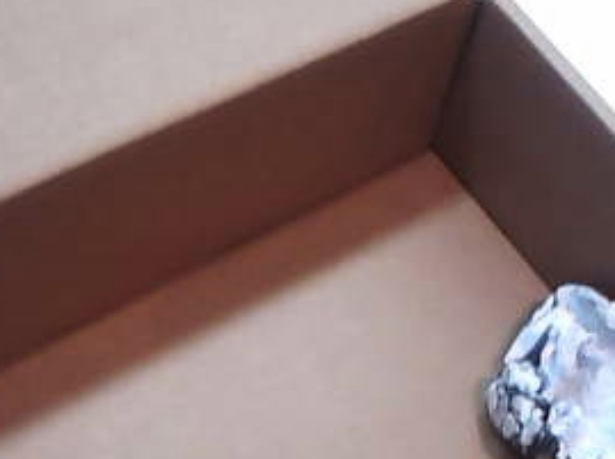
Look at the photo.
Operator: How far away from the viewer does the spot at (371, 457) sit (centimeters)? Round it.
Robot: 25 centimeters
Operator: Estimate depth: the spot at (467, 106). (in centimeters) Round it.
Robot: 28 centimeters
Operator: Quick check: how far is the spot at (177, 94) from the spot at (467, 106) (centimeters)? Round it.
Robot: 9 centimeters
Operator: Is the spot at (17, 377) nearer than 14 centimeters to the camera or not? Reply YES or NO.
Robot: NO
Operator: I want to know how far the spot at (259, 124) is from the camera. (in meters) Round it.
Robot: 0.24 meters
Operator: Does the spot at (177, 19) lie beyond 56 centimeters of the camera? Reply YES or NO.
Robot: NO
